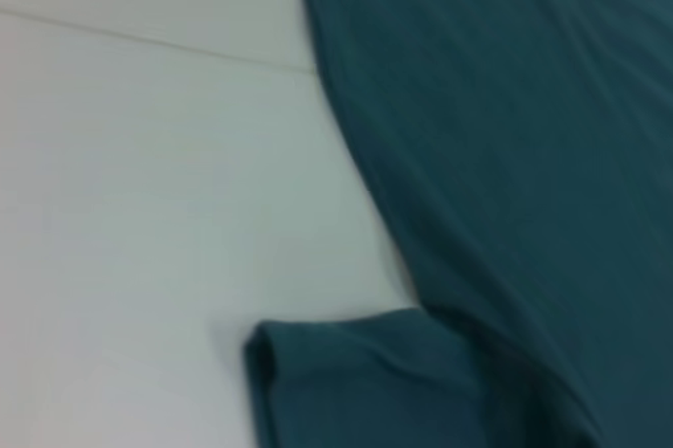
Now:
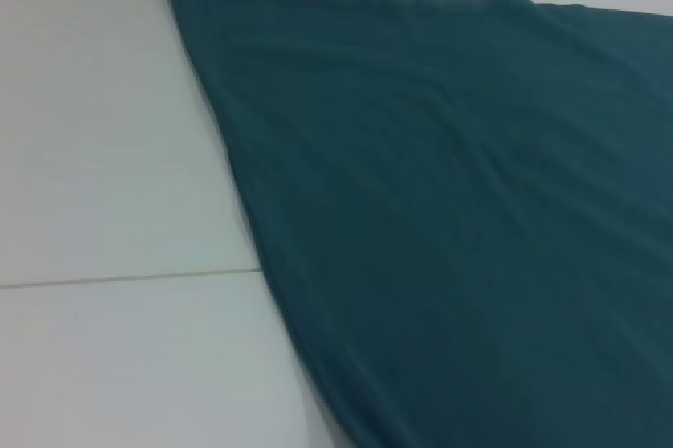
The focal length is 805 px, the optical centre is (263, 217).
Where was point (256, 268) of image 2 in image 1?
[311, 71]
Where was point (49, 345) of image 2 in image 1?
[73, 81]
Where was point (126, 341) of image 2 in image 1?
[159, 100]
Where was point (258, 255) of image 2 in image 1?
[317, 59]
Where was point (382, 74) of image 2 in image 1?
out of view
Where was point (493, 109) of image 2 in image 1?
out of view
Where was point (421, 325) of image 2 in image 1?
[486, 164]
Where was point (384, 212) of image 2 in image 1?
[461, 54]
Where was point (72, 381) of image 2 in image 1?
[92, 120]
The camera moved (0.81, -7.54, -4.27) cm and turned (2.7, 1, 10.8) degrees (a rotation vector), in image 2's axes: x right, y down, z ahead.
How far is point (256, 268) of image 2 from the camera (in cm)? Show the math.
Match in image 1: (311, 71)
Lens distortion: small
Without the rotation = (311, 71) rotated by (-2.7, -1, -10.8) degrees = (272, 105)
Shift in y = 105 - 268 = -163 px
Pixels from centre = 105 - 217 = -112 px
Depth = (focal length * move down - pixels from centre * move ahead) / shift = (805 * (-7.54) - (-112) * (-4.27)) / (-163) = (-6069.7 - 478.24) / (-163) = -6547.94 / (-163) = 40.2 cm
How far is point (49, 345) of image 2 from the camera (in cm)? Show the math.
Match in image 1: (73, 81)
Lens distortion: small
Without the rotation = (73, 81) rotated by (-2.7, -1, -10.8) degrees = (41, 158)
Shift in y = 158 - 345 = -187 px
Pixels from centre = 158 - 217 = -59 px
Depth = (focal length * move down - pixels from centre * move ahead) / shift = (805 * (-7.54) - (-59) * (-4.27)) / (-187) = (-6069.7 - 251.93) / (-187) = -6321.63 / (-187) = 33.8 cm
